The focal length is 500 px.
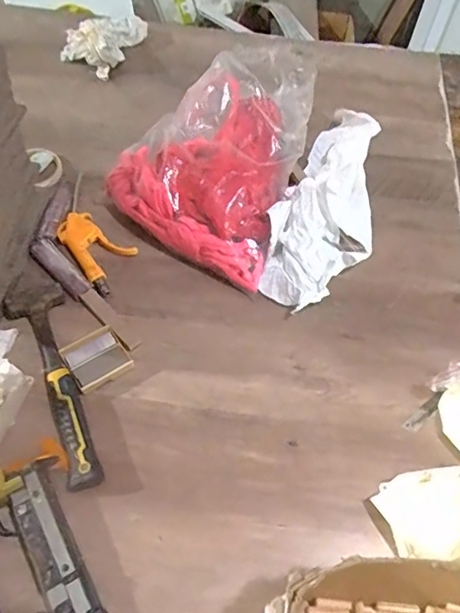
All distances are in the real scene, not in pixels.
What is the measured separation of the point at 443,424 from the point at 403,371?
8.2 centimetres

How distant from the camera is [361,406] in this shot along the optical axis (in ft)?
2.03

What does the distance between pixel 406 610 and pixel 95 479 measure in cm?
33.0

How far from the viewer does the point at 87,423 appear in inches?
22.55

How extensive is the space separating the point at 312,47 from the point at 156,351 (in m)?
0.75

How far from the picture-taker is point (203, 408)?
0.61m

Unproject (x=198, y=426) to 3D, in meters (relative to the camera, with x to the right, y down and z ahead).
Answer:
(-0.038, 0.145, 0.603)

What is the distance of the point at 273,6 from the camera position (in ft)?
6.34

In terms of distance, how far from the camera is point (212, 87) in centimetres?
71.1

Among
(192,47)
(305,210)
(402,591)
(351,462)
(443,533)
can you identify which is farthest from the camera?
(192,47)

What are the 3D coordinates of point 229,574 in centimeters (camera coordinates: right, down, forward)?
(0.0, 27.4, 51.1)

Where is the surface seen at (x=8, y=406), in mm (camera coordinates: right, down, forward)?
(-253, 114, 572)

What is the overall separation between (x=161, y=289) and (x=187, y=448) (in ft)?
0.76

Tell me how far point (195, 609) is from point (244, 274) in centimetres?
40.3

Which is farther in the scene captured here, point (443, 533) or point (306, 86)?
point (306, 86)

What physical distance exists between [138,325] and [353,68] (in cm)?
73.4

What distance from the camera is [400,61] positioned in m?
1.00

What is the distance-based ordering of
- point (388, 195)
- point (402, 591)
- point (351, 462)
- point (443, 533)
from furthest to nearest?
point (388, 195) > point (351, 462) > point (443, 533) > point (402, 591)

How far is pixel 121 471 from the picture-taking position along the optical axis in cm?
56.6

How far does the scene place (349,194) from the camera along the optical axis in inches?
29.51

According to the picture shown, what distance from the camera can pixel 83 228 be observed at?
73.0cm

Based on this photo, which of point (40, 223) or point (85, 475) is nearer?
point (85, 475)
